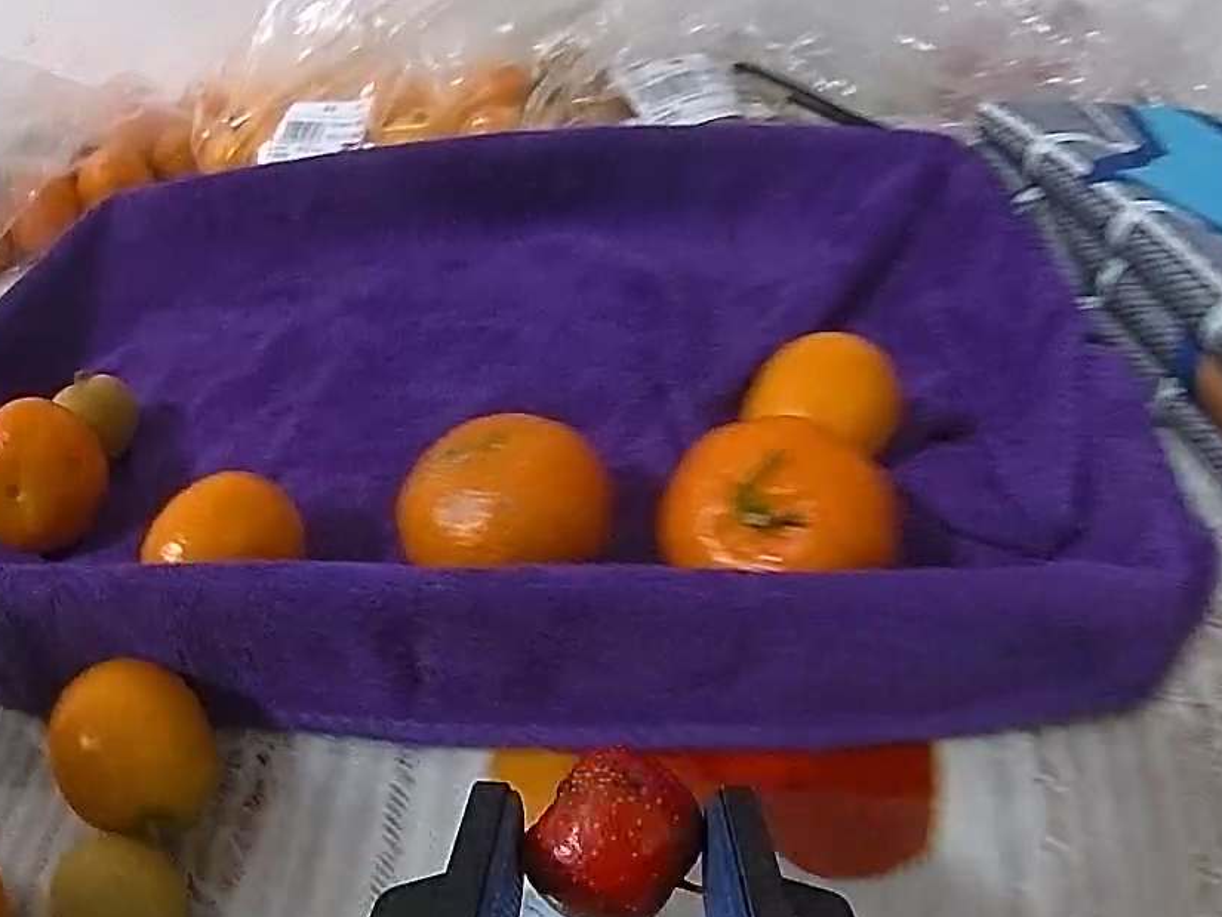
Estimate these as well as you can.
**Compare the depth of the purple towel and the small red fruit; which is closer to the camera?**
The small red fruit.

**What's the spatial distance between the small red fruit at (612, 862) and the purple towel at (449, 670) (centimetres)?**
5.6 centimetres.

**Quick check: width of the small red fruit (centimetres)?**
2.0 centimetres.

